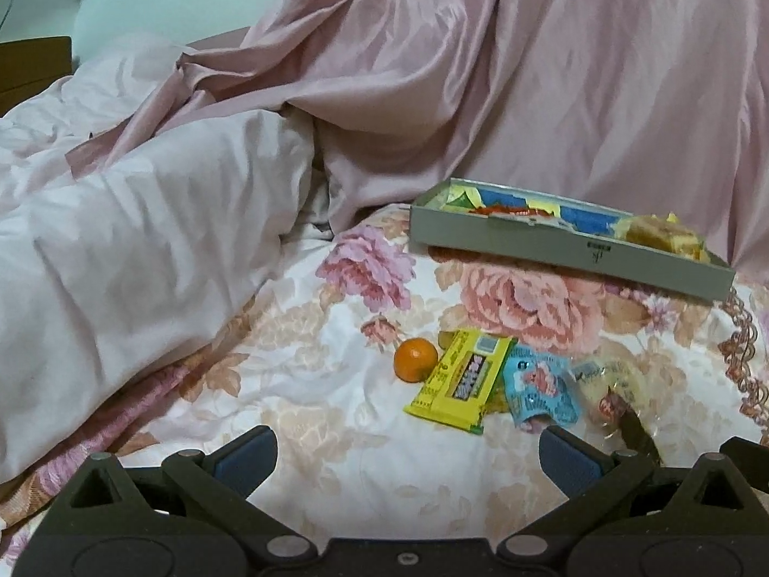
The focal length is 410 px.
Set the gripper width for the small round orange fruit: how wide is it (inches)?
1.2
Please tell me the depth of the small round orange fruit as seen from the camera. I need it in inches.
12.1
